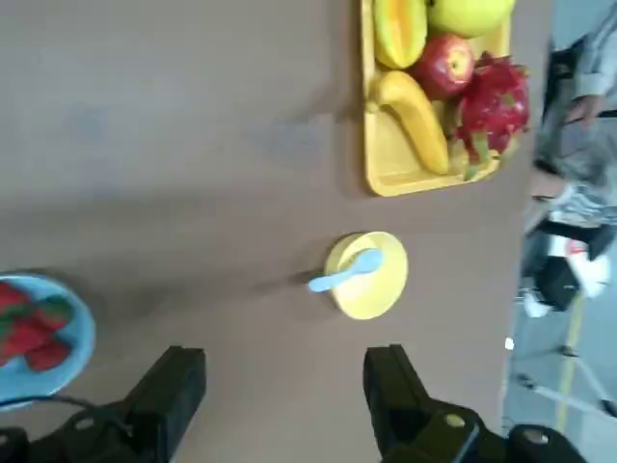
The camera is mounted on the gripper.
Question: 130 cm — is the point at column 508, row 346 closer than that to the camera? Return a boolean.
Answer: true

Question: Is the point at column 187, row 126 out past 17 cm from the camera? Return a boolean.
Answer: true

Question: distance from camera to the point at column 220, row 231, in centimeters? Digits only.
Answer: 42.5

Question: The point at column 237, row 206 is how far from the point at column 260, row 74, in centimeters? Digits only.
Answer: 14.9

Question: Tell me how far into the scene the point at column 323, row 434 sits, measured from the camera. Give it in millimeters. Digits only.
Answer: 567

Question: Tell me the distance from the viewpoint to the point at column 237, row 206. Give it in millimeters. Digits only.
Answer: 430

